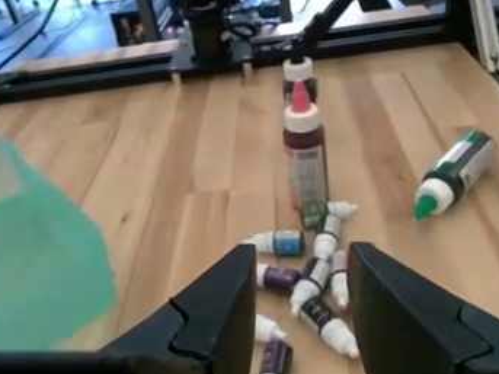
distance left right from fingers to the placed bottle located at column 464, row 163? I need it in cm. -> To line the gripper up with the placed bottle located at column 464, row 163, it needs to move 15.9 centimeters right.
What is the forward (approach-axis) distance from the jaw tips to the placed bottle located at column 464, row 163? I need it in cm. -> The forward offset of the placed bottle located at column 464, row 163 from the gripper's fingertips along the approach axis is 28.1 centimeters.
